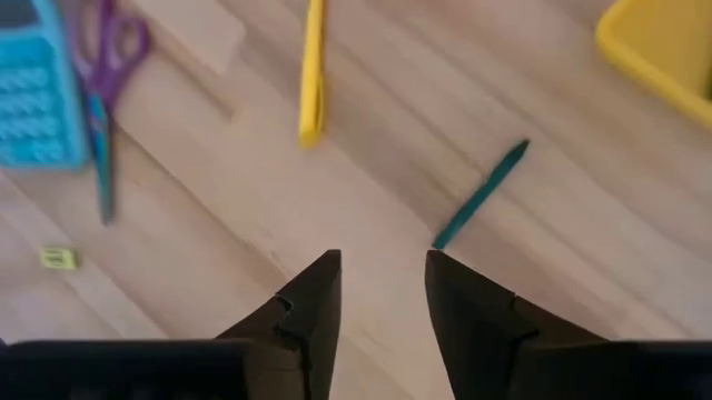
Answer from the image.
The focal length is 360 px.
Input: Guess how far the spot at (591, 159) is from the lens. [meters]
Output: 0.209 meters
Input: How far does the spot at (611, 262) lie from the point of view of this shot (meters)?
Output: 0.217 meters
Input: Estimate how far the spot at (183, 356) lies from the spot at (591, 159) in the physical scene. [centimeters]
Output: 23.8 centimeters
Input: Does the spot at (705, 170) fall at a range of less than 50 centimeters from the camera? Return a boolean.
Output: true
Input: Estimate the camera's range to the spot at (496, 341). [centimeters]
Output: 6.5 centimeters
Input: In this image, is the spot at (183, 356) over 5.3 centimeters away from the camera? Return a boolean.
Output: false
